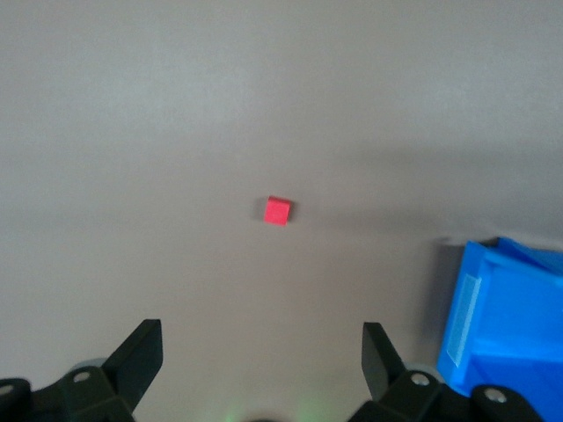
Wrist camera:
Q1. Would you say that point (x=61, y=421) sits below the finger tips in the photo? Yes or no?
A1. yes

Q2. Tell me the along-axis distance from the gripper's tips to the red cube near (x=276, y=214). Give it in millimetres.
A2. 371 mm

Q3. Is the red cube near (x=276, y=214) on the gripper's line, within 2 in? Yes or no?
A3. yes

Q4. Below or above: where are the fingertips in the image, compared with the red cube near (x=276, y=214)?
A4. below

